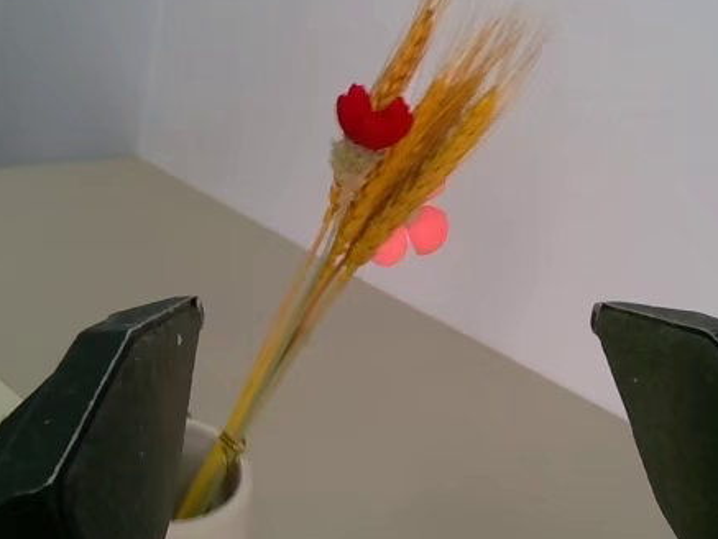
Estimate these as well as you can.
The spot at (382, 97) appears at a camera distance of 206 millimetres.
Looking through the camera, the spot at (653, 359) is about 88 millimetres away.
Comparing the spot at (597, 150) and the spot at (276, 214), the smaller distance from the camera belongs to the spot at (597, 150).
Of the spot at (79, 416) and the spot at (580, 137), the one nearer the lens is the spot at (79, 416).
